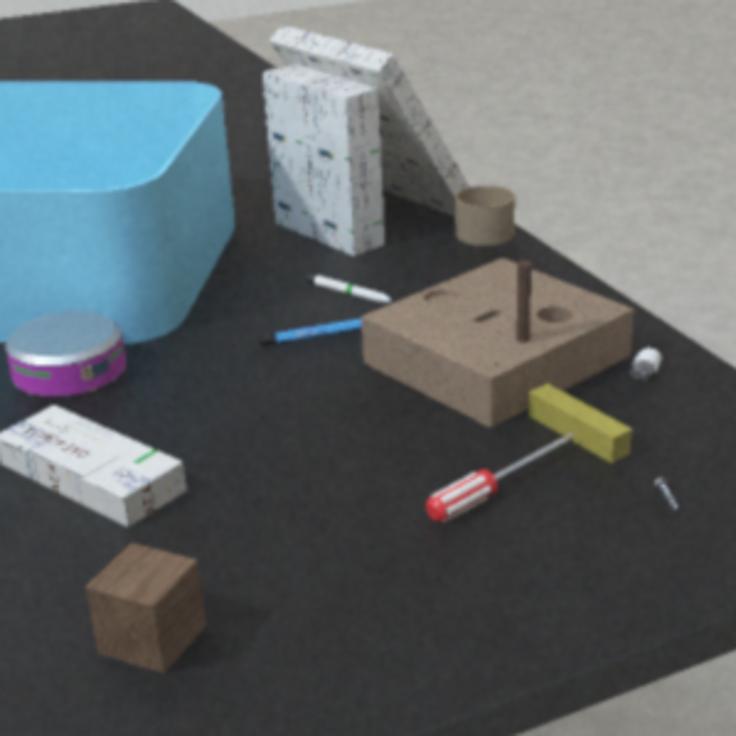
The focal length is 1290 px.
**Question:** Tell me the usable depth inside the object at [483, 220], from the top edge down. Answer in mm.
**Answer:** Approx. 31mm.

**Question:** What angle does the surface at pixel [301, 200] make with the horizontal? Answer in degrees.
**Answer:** Approx. 90 degrees.

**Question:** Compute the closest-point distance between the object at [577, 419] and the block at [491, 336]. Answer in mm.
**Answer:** Approx. 7mm.

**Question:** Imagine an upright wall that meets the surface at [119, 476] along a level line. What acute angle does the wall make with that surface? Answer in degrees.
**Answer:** Approx. 89 degrees.

